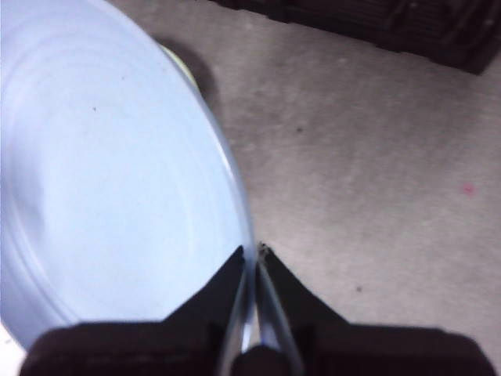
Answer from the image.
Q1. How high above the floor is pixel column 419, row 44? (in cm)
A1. It's 1.7 cm up.

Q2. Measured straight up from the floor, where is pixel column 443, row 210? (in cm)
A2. It's 0.0 cm up.

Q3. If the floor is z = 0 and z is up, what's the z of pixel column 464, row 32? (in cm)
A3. Its height is 2.7 cm.

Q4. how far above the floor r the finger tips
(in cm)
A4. The tips are 22.9 cm up.

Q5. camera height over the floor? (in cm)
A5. It's 35.4 cm up.

